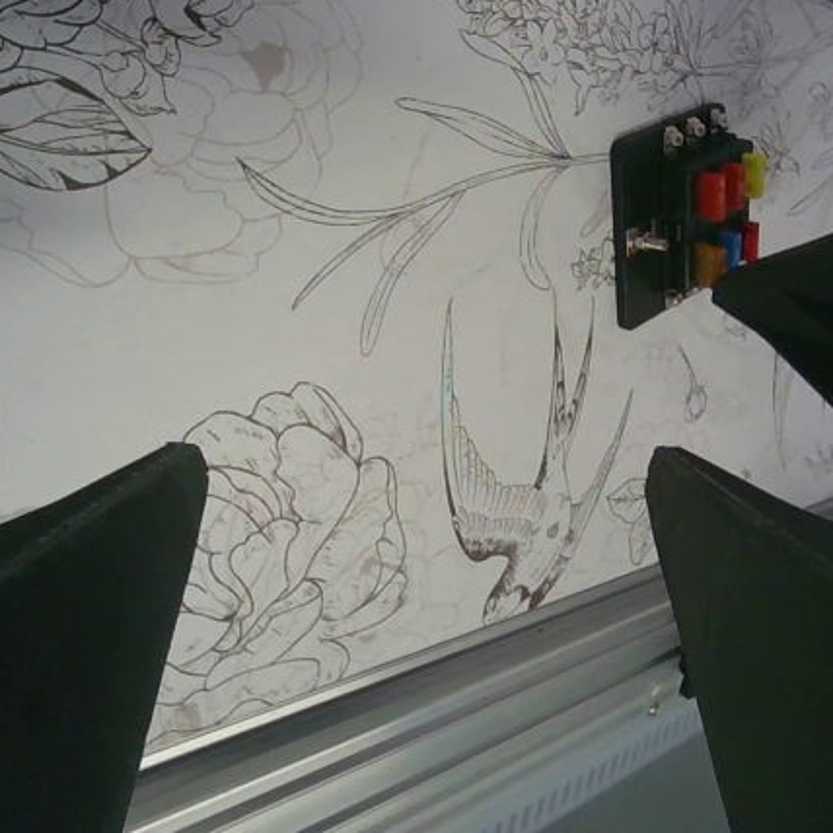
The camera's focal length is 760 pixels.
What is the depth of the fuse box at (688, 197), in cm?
32.3
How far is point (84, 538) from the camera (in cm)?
10.1
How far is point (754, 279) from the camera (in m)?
0.299
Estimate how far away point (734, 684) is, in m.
0.107
